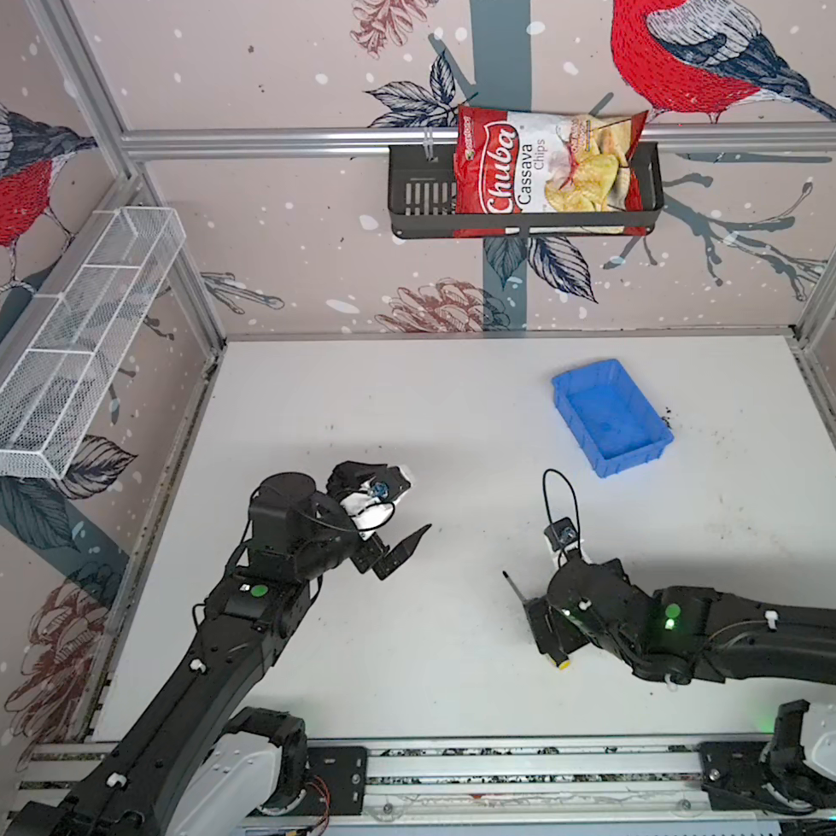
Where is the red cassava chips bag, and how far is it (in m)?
(505, 160), 0.892 m
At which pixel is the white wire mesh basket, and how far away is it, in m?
(31, 425), 0.708 m
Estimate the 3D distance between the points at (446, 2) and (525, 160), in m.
0.229
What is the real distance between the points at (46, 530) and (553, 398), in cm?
78.0
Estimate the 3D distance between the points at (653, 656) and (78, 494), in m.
0.788
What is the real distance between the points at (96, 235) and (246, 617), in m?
0.610
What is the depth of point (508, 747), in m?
0.779
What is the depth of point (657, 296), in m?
1.227
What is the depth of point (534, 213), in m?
0.903
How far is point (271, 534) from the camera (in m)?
0.612
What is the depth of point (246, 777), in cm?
58.7
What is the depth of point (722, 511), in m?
0.992
